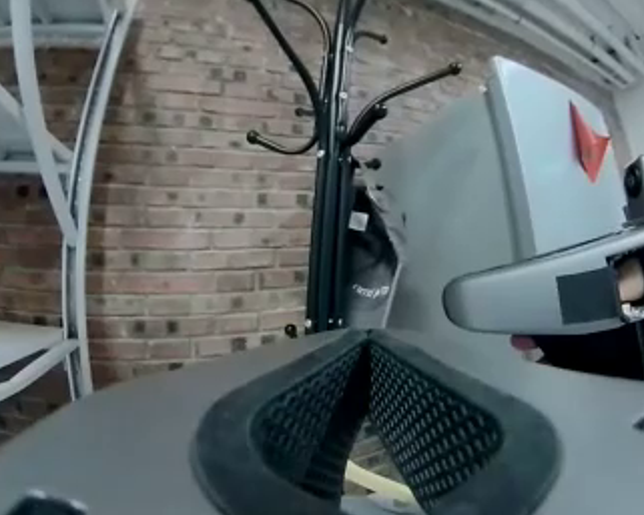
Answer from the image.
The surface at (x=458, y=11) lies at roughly 1.230 m from the camera.
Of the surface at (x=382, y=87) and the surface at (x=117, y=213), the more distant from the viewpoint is the surface at (x=382, y=87).
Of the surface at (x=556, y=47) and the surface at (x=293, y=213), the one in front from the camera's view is the surface at (x=293, y=213).
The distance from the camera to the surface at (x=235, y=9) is 0.840 m.
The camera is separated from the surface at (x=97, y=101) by 0.634 m.
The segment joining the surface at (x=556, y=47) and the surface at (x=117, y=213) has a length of 2.718 m.
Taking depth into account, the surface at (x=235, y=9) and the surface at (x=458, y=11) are 1.273 m apart.
